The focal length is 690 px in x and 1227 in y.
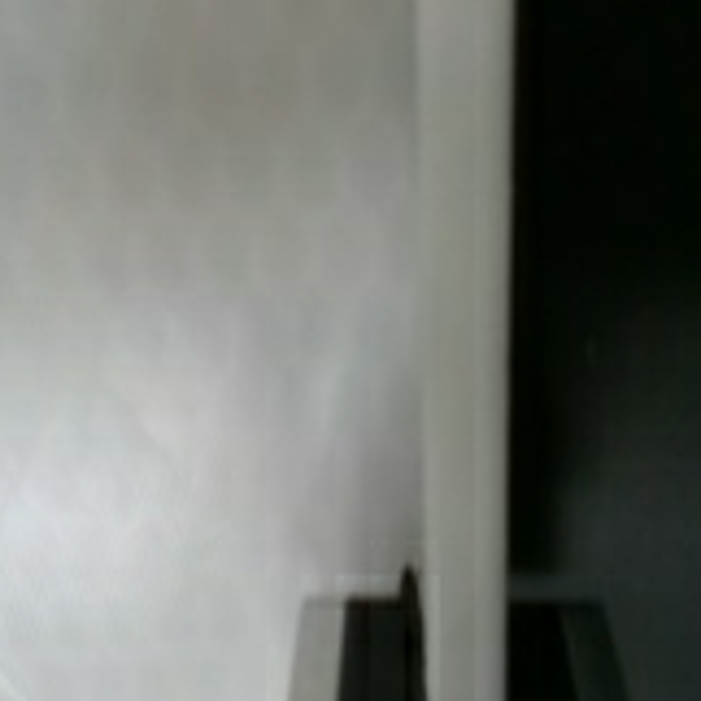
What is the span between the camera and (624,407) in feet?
0.27

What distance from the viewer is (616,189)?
0.08 metres

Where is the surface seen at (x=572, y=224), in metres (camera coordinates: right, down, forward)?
(0.026, -0.008, 0.077)

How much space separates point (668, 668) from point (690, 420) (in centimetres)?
2.1

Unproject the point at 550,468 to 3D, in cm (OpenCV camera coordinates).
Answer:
(2.4, 0.8, 8.0)

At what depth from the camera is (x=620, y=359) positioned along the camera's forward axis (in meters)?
0.08

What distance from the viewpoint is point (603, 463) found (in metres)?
0.09

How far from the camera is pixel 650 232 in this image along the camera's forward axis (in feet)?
0.25

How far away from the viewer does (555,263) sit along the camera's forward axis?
0.08 metres

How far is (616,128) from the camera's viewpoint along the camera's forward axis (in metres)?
0.07

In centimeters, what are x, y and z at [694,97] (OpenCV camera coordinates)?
(3.8, -1.6, 7.3)

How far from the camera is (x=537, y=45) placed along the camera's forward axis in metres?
0.07

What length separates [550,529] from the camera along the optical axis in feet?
0.26
